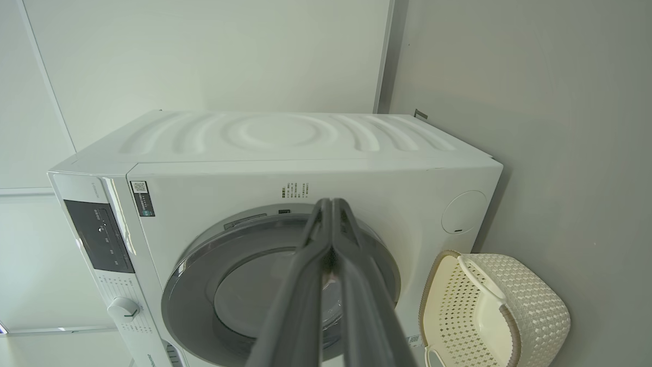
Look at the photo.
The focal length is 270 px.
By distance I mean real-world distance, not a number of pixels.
The distance separating pixel (x=609, y=37) and pixel (x=343, y=135) is roughly 45.4 cm.
The distance separating pixel (x=335, y=186) and pixel (x=85, y=333) is roughly 160.9 cm.
The distance separating pixel (x=394, y=86) and pixel (x=456, y=312) is roughly 74.0 cm.
The camera's distance to pixel (x=470, y=250) comes out to 55.5 cm.
